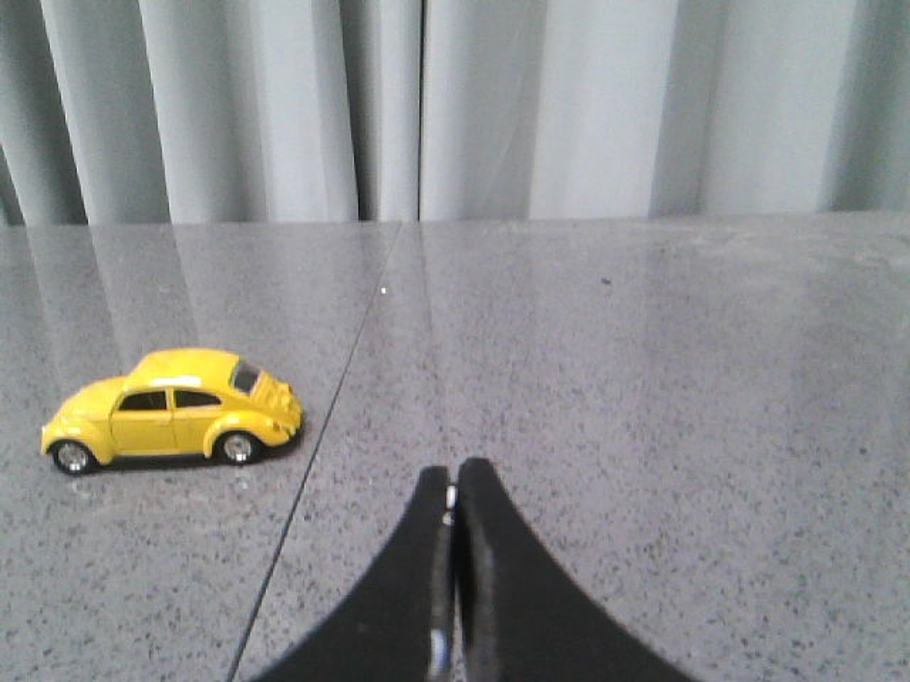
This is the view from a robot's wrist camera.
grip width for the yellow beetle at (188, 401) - 47 mm
